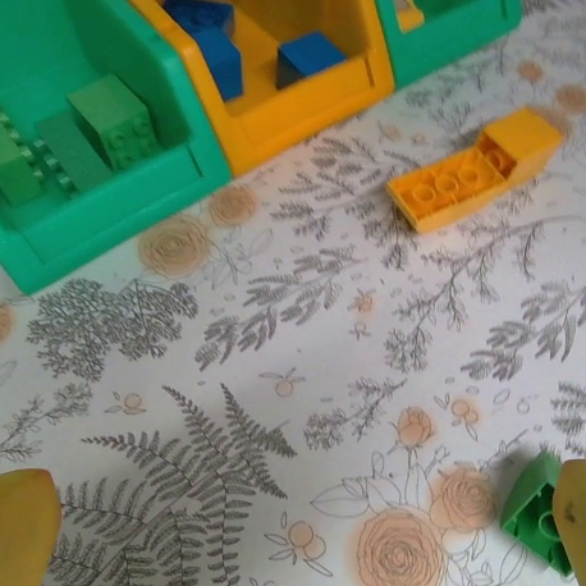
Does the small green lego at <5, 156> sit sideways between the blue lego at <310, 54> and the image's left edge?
yes
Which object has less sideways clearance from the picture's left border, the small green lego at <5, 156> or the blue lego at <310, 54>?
the small green lego
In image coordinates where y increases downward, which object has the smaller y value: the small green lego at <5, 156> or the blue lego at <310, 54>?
the blue lego
